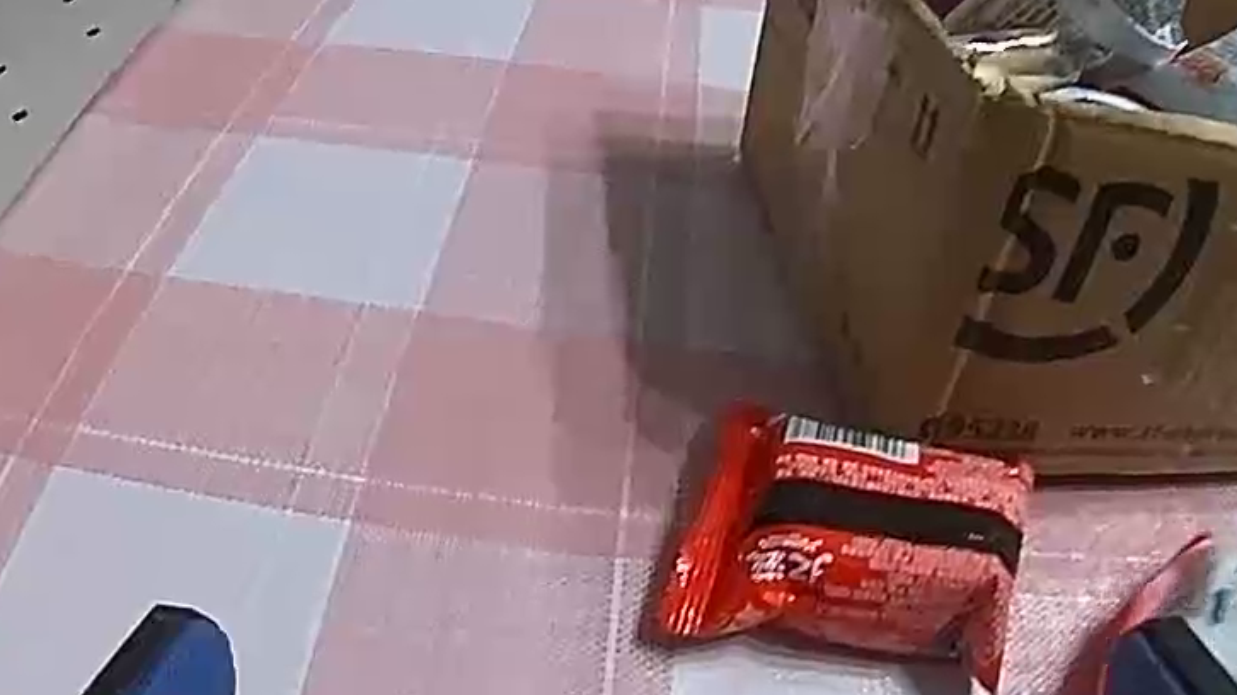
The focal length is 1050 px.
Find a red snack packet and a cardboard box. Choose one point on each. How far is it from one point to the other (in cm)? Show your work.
Red snack packet: at (871, 542), depth ~ 24.4 cm
Cardboard box: at (1070, 288), depth ~ 25.3 cm
Offset in the image plane ~ 8.1 cm
Depth offset = 25.3 - 24.4 = 0.9 cm
Straight-line distance = sqrt(offset in the image plane**2 + depth offset**2) = sqrt(8.1**2 + 0.9**2) = 8.1 cm
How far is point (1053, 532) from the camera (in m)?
0.29
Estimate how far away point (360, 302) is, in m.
0.33
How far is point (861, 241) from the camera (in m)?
0.29
